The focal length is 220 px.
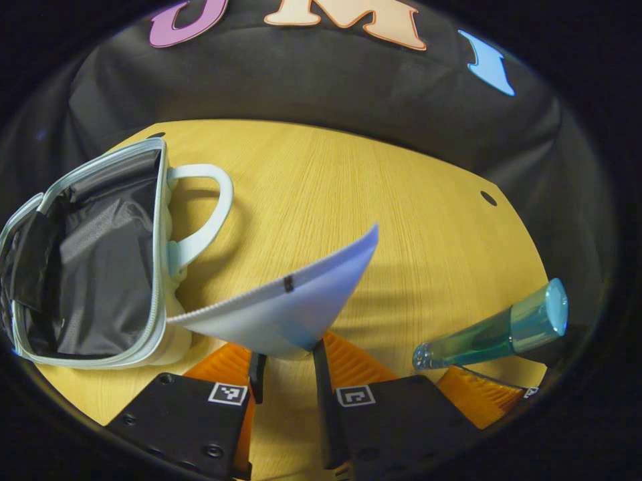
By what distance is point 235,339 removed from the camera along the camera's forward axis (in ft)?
0.211

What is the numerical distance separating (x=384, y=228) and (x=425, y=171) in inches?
9.53

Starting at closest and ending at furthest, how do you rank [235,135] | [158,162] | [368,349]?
[368,349] < [158,162] < [235,135]

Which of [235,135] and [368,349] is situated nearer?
[368,349]

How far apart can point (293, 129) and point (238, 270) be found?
0.377 meters

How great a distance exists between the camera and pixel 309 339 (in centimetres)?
9.8

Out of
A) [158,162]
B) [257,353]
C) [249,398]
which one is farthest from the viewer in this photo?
[158,162]

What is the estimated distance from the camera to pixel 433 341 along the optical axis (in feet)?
0.471

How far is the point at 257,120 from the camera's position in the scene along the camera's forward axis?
1.400ft

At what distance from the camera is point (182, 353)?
0.114m

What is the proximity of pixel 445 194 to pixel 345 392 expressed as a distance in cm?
39.2

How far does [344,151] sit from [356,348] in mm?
365

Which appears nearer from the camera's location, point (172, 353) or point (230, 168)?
point (172, 353)

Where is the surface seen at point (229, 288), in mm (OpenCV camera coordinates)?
(-79, 48, 169)

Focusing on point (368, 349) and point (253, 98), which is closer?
point (368, 349)

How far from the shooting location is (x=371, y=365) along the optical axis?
88mm

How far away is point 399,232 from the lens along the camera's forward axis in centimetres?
25.3

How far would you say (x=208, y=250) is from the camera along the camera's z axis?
7.41 inches

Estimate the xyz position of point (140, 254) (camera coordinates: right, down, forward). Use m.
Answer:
(-0.176, 0.015, 0.155)

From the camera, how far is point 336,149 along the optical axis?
0.366 m

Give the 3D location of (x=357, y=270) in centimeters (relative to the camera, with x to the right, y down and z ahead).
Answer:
(1.2, 1.1, 6.9)

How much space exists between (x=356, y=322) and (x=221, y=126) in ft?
1.636

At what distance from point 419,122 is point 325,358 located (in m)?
0.471
